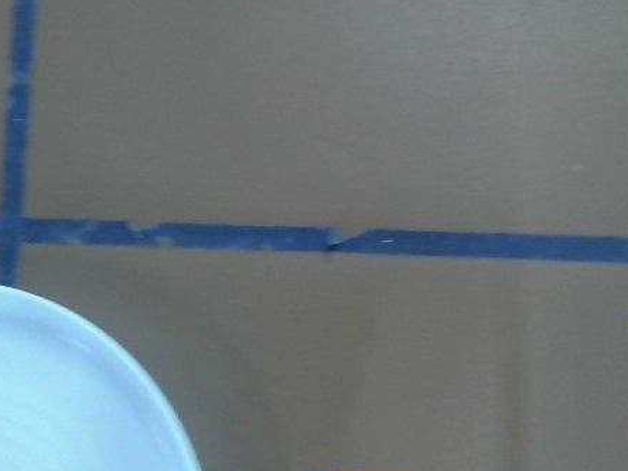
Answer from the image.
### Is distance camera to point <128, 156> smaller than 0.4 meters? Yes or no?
Yes.

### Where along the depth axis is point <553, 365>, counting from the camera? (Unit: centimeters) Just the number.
24.8

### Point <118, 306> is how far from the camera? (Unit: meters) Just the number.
0.253

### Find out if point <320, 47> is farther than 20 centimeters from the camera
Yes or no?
Yes.

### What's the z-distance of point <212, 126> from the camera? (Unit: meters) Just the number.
0.259

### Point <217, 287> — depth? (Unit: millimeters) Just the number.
253

